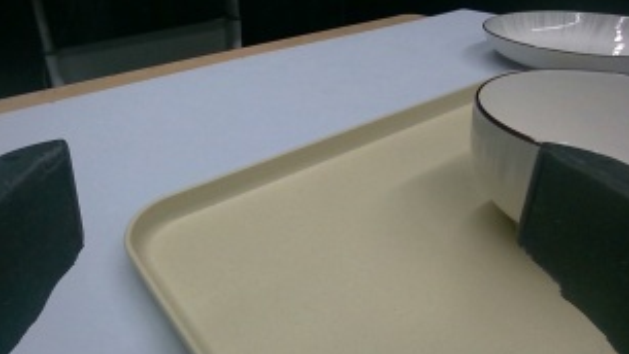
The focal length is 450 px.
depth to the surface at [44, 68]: 151.1 cm
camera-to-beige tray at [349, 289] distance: 19.5 cm
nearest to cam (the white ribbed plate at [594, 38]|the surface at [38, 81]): The white ribbed plate at [594, 38]
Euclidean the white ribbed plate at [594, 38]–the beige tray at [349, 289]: 46.5 cm
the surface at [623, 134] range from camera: 25.0 cm
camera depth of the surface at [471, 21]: 64.9 cm
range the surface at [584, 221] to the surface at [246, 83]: 37.2 cm
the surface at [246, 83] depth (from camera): 41.8 cm
